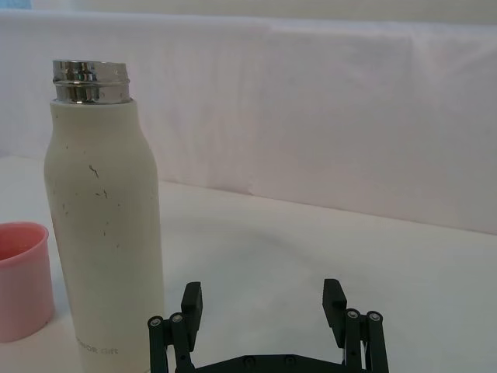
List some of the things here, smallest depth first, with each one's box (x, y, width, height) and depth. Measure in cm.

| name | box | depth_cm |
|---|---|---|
| white metal bottle | [44, 61, 120, 312] | 17.2 |
| pink plastic cup | [0, 222, 54, 121] | 25.2 |

